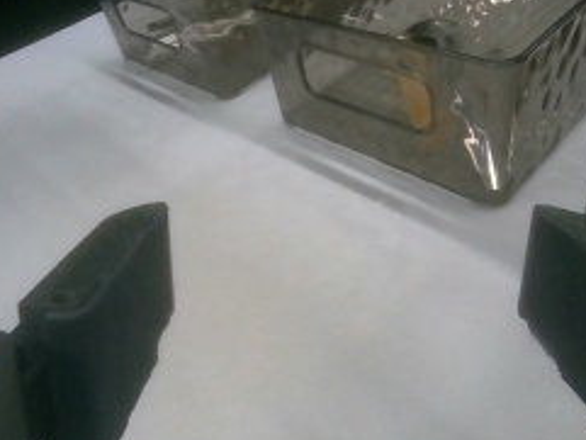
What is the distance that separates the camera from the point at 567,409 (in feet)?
0.58

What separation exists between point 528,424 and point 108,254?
15.7 cm

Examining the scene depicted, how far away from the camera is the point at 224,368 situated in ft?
0.70

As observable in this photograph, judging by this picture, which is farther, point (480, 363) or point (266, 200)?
point (266, 200)

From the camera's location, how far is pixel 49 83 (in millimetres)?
440

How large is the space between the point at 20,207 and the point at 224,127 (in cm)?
13.3

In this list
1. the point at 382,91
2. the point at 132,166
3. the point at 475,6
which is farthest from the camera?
the point at 475,6

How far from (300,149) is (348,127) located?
0.04 metres

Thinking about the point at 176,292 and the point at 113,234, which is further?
the point at 176,292

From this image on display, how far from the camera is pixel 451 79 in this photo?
0.21 metres

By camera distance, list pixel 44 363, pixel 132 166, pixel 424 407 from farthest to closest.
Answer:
pixel 132 166
pixel 424 407
pixel 44 363

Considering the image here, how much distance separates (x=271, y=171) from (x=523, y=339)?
0.520ft

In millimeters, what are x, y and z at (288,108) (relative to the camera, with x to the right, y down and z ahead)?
(-3, -68, 318)

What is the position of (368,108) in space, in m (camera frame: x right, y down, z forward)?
(0.040, -0.059, 0.277)

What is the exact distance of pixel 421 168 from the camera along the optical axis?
0.26 metres

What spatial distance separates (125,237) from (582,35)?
8.96 inches

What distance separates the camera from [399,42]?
0.22 metres

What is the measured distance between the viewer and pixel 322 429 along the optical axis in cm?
18.8

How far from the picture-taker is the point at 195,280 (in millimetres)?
250

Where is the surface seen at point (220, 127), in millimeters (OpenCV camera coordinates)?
(-47, -60, 343)

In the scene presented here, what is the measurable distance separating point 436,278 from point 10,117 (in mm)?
349

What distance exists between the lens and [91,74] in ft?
1.44

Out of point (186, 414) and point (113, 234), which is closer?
point (113, 234)
